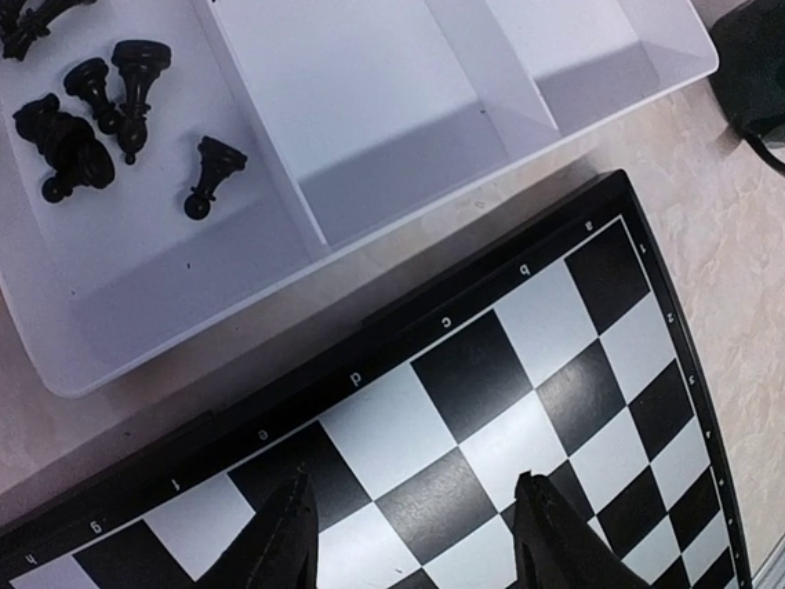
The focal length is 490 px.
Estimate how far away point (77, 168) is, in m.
0.120
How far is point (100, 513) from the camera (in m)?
0.111
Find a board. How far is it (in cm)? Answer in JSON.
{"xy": [542, 360], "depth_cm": 15.5}
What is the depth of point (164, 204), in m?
0.136
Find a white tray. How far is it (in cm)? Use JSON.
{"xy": [396, 64], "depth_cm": 16.2}
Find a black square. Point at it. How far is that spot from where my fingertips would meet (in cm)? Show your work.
Where the fingertips would meet: pixel (413, 500), depth ≈ 9.4 cm
Black square: pixel (472, 375), depth ≈ 14.7 cm
Ahead = object depth − fingertip depth = 14.7 − 9.4 = 5.3 cm
Right of the fingertips ≈ 1.9 cm
Down from the fingertips ≈ -1.5 cm
Distance = √(ahead² + right² + down²) = √(5.3² + 1.9² + (-1.5)²) = 5.8 cm
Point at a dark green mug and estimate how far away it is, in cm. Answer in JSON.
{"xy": [780, 84], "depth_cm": 17.7}
